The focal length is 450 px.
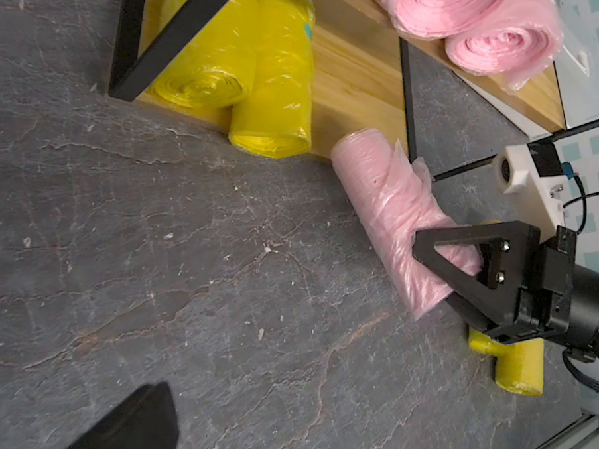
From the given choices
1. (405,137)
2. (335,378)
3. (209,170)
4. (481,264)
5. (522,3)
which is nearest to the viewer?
(522,3)

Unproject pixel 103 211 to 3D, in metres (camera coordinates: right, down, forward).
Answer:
(-0.107, -0.009, 0.279)

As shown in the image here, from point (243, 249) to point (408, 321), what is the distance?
0.590 ft

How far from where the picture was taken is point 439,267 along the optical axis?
29.8cm

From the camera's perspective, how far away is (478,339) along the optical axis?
0.454 m

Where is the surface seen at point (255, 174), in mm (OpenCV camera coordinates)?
(-30, -37, 342)

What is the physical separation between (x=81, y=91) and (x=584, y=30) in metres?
0.671

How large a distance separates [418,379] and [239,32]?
1.029ft

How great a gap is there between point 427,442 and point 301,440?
0.452 ft

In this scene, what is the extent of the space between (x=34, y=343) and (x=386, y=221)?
204 mm

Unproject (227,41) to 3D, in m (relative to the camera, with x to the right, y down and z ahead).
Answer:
(-0.043, -0.108, 0.279)

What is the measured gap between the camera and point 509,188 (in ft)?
1.076

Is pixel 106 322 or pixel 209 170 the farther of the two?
pixel 209 170

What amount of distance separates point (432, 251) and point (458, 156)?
26.4 centimetres

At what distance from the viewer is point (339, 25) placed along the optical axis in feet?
1.373

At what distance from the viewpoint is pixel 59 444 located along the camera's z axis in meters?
0.252

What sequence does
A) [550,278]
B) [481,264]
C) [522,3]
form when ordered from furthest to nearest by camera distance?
[481,264]
[550,278]
[522,3]

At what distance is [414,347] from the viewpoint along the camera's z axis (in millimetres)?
415

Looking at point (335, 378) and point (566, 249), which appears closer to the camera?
point (566, 249)

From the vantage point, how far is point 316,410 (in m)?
0.341

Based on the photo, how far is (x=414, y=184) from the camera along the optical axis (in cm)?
32.1

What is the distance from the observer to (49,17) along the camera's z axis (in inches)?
10.88

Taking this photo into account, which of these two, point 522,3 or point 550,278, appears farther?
point 550,278
